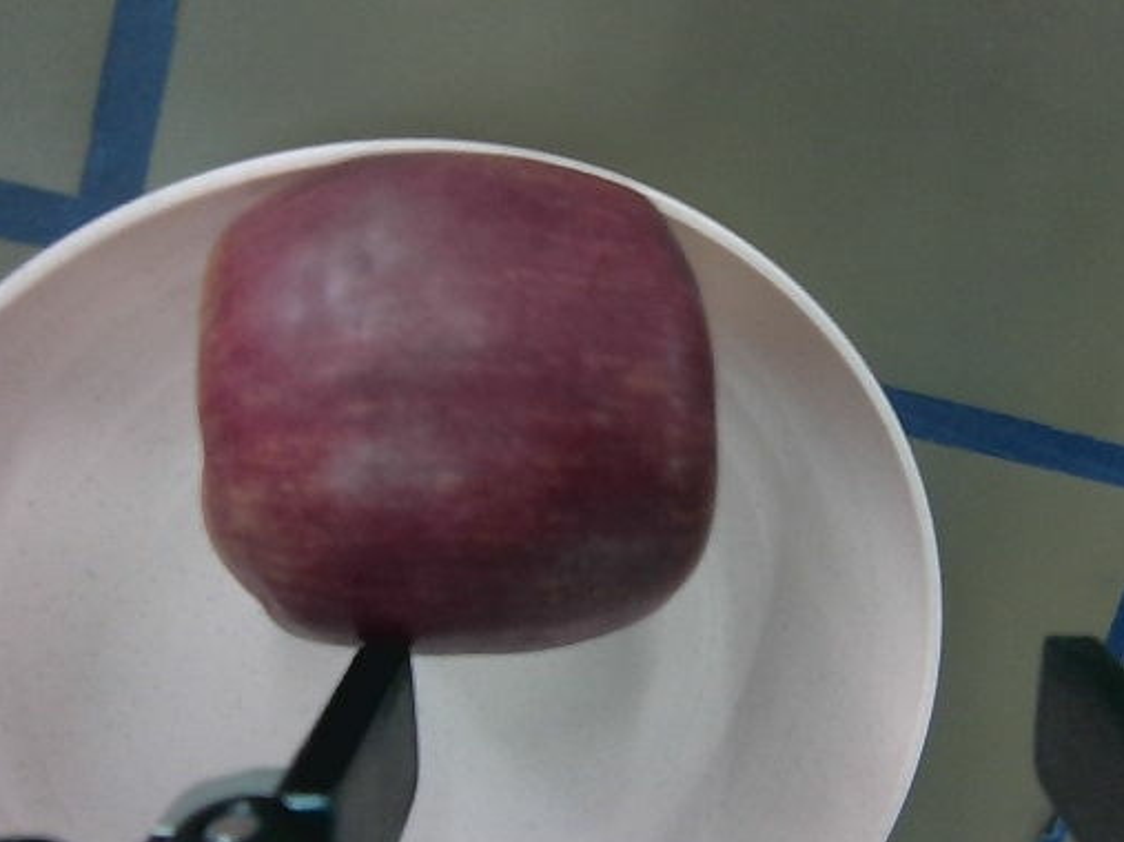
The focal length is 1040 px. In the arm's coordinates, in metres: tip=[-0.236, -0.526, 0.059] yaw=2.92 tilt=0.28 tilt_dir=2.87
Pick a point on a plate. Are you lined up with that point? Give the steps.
Plate: at (679, 783)
Where the gripper would land: (626, 539)
Gap right in the image ~ 0.010 m
Gap up in the image ~ -0.056 m
Image right, in the arm's axes = (cos(yaw), sin(yaw)) = (cos(2.92), sin(2.92)) = (-0.976, 0.220)
Image up, in the arm's axes = (-sin(yaw), cos(yaw)) = (-0.220, -0.976)
Move = gap right * image right + gap up * image up = 0.010 * (-0.976, 0.220) + (-0.056) * (-0.220, -0.976) = (0.003, 0.057) m
Target = tip + move = (-0.236, -0.526) + (0.003, 0.057) = (-0.233, -0.469) m
Length of the move = sqrt(0.003**2 + 0.057**2) = 0.057 m
Lined up (within 0.02 m)? 0.057 >= 0.02, so no
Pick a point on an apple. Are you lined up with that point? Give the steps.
Apple: at (457, 380)
Where the gripper would land: (626, 539)
Gap right in the image ~ -0.038 m
Gap up in the image ~ 0.049 m
Image right, in the arm's axes = (cos(yaw), sin(yaw)) = (cos(2.92), sin(2.92)) = (-0.976, 0.220)
Image up, in the arm's axes = (-sin(yaw), cos(yaw)) = (-0.220, -0.976)
Move = gap right * image right + gap up * image up = -0.038 * (-0.976, 0.220) + 0.049 * (-0.220, -0.976) = (0.026, -0.056) m
Target = tip + move = (-0.236, -0.526) + (0.026, -0.056) = (-0.210, -0.582) m
Length of the move = sqrt(0.026**2 + (-0.056)**2) = 0.062 m
Lined up (within 0.02 m)? 0.062 >= 0.02, so no
